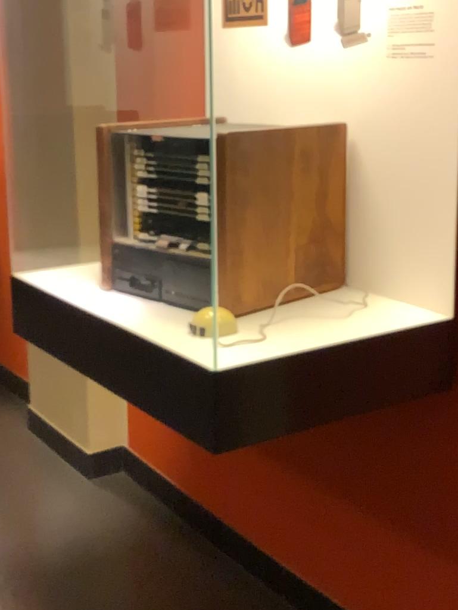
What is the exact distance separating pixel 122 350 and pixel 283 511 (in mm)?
895

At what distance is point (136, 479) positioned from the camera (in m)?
3.29

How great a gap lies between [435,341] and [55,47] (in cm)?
174

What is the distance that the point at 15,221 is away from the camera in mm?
3492

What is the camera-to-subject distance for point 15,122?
3.35 meters

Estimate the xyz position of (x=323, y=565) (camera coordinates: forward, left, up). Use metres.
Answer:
(2.47, -0.24, -0.66)

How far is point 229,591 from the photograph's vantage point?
8.69 ft

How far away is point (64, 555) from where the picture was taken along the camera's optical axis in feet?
9.26

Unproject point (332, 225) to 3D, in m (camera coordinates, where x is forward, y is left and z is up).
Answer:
(2.06, -0.22, 0.17)

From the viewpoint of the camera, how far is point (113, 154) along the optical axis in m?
2.10

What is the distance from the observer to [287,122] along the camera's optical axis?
226 centimetres

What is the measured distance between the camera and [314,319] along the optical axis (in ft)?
6.25

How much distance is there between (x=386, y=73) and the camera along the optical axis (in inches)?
78.3

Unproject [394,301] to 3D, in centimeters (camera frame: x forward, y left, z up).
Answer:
(202, -35, 1)
